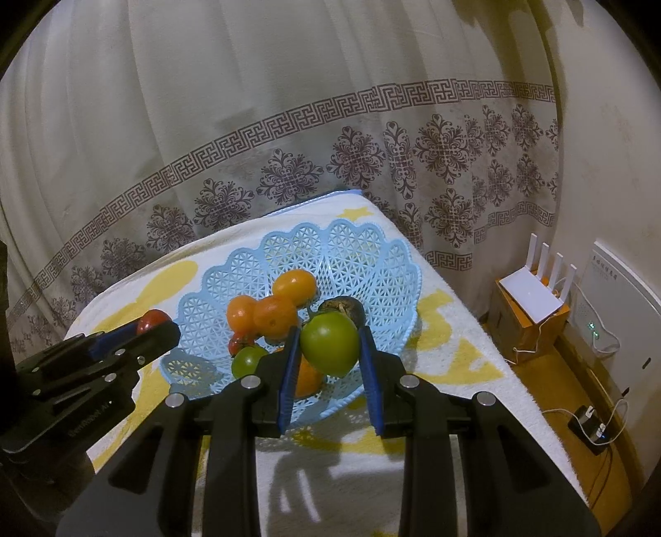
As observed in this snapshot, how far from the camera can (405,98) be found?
1.222 feet

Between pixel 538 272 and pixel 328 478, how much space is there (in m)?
0.921

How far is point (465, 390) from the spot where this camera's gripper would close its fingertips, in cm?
9.9

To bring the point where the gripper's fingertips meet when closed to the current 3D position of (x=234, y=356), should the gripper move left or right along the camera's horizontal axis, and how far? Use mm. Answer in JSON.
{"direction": "left", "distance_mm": 79}

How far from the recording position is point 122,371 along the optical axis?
8.8 centimetres

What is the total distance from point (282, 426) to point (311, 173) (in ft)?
1.692

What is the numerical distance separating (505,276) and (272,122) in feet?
2.911

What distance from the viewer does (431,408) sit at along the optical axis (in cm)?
6.2

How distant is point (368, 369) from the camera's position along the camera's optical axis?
88mm

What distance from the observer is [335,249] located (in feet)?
0.854

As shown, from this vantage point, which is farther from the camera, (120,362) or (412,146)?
(412,146)

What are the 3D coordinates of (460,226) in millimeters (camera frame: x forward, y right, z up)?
(512, 299, 100)

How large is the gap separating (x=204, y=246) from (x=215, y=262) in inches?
3.35

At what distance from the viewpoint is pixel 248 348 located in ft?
0.593

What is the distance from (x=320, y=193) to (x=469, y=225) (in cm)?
34.6

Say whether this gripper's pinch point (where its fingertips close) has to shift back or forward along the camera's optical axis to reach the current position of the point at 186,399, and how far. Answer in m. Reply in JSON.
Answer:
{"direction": "back", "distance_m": 0.065}

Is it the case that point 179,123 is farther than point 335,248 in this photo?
Yes

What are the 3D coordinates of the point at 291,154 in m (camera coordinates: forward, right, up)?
(0.479, -0.075, 0.238)

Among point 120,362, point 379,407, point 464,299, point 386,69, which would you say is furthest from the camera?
point 464,299

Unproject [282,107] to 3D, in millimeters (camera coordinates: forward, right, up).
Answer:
(417, -88, 319)

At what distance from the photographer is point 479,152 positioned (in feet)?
1.692

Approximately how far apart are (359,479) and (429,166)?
537mm

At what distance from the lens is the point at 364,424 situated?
141 mm

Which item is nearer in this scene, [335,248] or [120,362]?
[120,362]

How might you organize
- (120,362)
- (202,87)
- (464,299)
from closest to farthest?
(120,362), (202,87), (464,299)

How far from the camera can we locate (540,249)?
0.653 m

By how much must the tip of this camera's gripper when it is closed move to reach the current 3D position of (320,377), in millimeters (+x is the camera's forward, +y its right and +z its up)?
(27, -6, -34)
